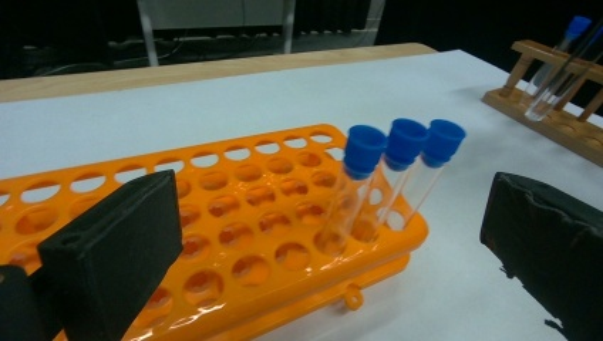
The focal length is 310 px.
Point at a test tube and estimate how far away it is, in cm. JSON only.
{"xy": [364, 145], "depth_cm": 11.9}
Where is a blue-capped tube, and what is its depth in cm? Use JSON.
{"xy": [447, 134], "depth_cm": 13.8}
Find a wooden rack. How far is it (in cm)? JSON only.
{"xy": [563, 127], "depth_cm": 38.2}
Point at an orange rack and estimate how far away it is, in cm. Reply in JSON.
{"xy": [252, 277], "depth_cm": 15.2}
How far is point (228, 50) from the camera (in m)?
1.99
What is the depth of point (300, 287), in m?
0.15
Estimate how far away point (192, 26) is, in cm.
157.2
